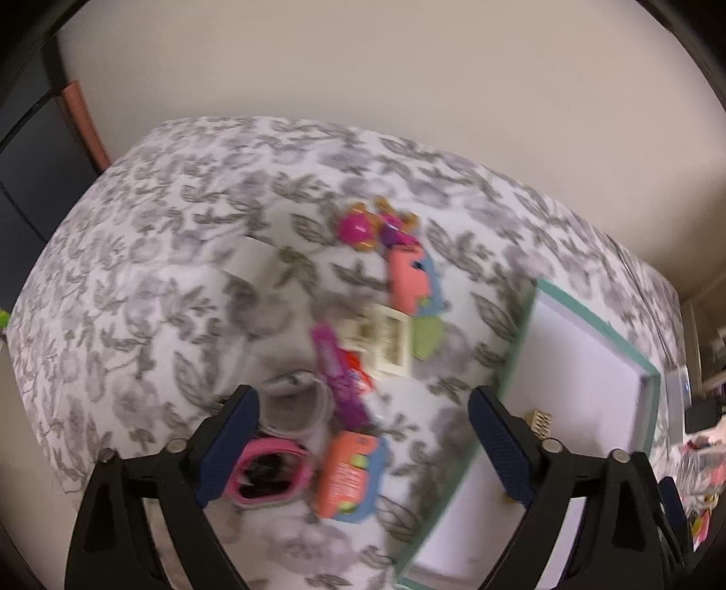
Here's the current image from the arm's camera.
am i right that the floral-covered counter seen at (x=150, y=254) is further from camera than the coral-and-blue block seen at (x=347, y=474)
Yep
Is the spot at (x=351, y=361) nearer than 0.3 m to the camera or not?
Yep
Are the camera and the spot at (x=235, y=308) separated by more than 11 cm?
Yep
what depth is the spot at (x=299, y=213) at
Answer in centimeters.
Somewhere near 29.9 cm.
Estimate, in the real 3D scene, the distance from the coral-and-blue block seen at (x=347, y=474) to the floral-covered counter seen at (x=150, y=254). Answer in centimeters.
roughly 33.7 cm
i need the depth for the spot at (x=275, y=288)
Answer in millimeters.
The camera is 257 mm from the spot at (x=275, y=288).
